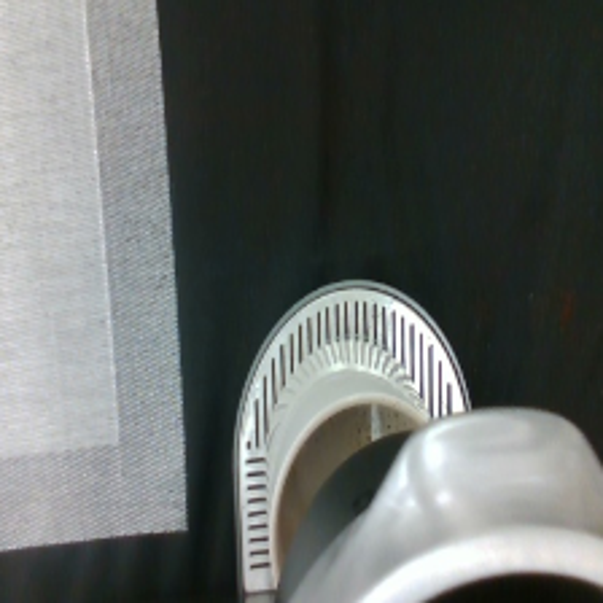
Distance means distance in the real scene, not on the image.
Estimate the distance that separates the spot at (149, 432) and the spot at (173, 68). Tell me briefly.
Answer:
~15.4 cm
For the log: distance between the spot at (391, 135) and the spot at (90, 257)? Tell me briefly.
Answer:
Straight line: 19.5 cm.
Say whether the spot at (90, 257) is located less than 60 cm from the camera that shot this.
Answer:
yes
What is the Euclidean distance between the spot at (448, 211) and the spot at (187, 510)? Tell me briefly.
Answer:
21.2 cm or so.
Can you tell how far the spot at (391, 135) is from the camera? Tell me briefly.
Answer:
Approximately 41.4 cm.
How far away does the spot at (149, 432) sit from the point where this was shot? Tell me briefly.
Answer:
Approximately 42.7 cm.
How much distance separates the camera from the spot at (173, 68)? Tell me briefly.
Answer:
Looks like 40.4 cm.
